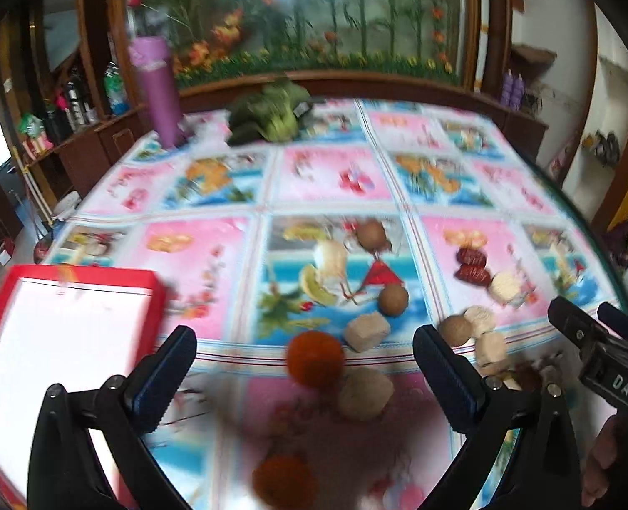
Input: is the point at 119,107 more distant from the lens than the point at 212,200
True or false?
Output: true
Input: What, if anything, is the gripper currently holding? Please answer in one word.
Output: Nothing.
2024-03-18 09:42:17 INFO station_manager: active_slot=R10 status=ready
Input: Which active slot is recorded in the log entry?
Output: The recorded active slot is R10.
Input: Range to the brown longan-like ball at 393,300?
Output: roughly 15.5 cm
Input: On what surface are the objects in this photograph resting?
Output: The objects are resting on a table covered with a colourful patterned cloth.
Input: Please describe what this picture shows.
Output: The picture shows two black gripper fingers over a colourful table with orange and brown round items, beige blocks, dark red wrinkled items, a leafy green item and a red-framed white board.
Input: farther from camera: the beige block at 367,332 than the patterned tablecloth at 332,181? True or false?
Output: false
